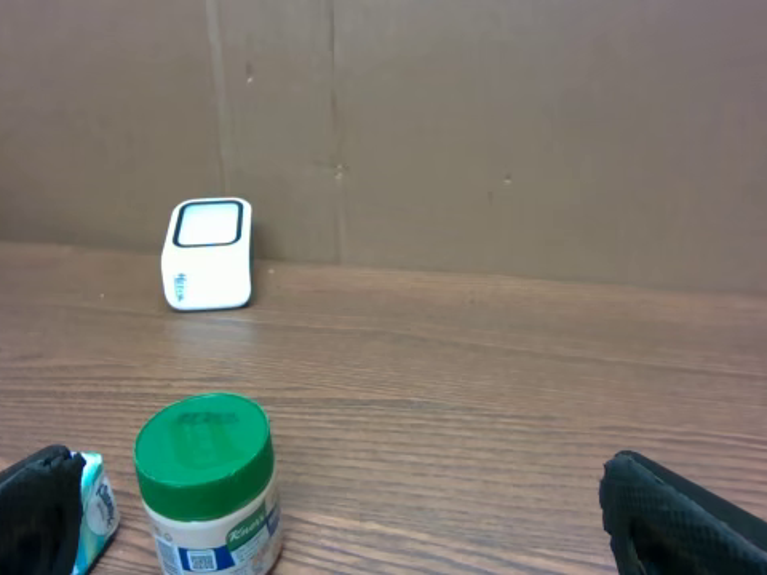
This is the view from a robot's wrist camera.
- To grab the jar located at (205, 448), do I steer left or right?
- left
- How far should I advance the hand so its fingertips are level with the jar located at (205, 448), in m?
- 0.120 m
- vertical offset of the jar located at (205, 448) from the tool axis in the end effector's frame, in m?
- down 0.102 m
